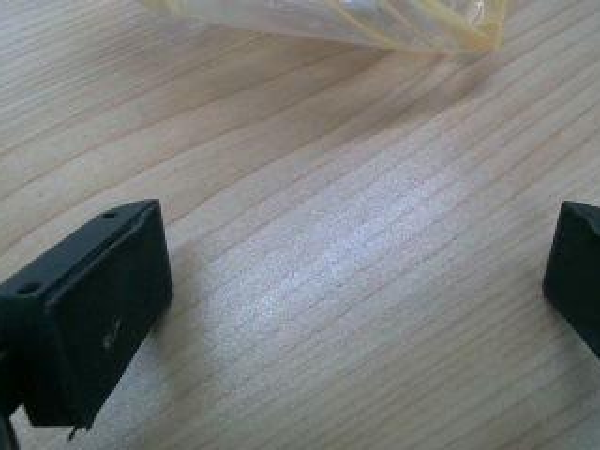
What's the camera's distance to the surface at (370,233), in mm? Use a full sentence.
The surface at (370,233) lies at roughly 101 millimetres from the camera.
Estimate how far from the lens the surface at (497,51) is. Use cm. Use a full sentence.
The surface at (497,51) is at a depth of 12.2 centimetres.
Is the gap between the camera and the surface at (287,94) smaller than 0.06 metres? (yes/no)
no
